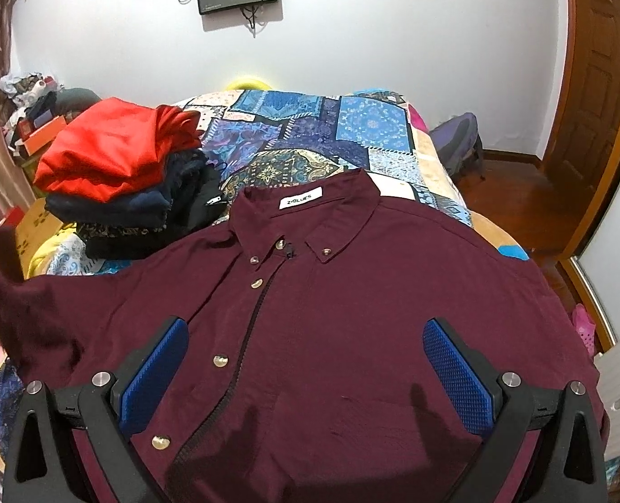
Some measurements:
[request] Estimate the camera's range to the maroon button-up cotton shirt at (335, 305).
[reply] 22.9 cm.
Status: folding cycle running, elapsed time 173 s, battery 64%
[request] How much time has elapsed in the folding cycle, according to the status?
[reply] The elapsed time is 173 s.
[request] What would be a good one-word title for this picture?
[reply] Laundry
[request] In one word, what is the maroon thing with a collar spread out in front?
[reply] Shirt
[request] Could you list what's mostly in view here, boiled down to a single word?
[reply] Clothes
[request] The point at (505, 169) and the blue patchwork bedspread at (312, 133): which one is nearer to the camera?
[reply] The blue patchwork bedspread at (312, 133).
